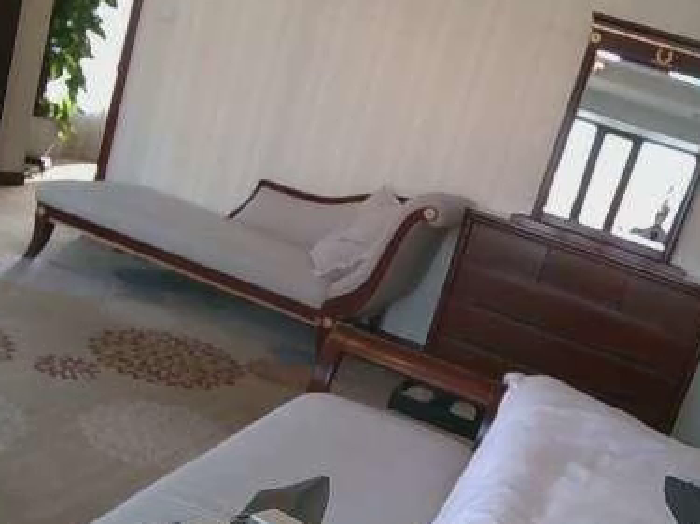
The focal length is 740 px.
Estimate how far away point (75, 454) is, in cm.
198.4
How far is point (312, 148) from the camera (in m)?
3.81
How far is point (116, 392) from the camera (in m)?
2.39
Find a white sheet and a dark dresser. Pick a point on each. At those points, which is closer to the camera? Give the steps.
White sheet: pixel (564, 472), depth ≈ 127.8 cm
Dark dresser: pixel (540, 299), depth ≈ 320.8 cm
Compare the depths: 127.8 < 320.8
Closer: white sheet
